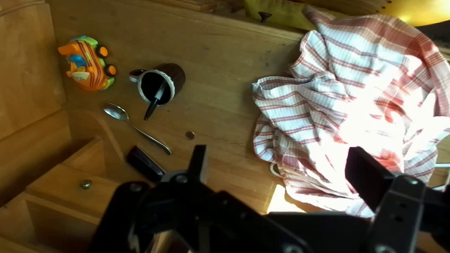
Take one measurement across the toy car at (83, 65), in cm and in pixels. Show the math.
Real size ≈ 9.7 cm
Endpoints: (66, 74), (106, 55)
Apparent size = sqrt((106 - 66)^2 + (74 - 55)^2) = 44 px
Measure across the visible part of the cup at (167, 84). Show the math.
Real size ≈ 10.0 cm
Endpoints: (140, 94), (185, 78)
Apparent size = sqrt((185 - 140)^2 + (94 - 78)^2) = 48 px
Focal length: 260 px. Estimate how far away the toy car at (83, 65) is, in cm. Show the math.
Depth = focal length * real size / apparent size = 260 * 9.7 / 44 = 57.3 cm
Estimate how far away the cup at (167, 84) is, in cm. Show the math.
Depth = focal length * real size / apparent size = 260 * 10.0 / 48 = 54.2 cm
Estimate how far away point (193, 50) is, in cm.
54.0
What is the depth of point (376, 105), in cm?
49.5
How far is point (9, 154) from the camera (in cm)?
57.3
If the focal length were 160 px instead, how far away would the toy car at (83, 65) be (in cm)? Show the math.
Depth = focal length * real size / apparent size = 160 * 9.7 / 44 = 35.3 cm
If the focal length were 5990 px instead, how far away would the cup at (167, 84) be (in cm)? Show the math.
Depth = focal length * real size / apparent size = 5990 * 10.0 / 48 = 1247.9 cm
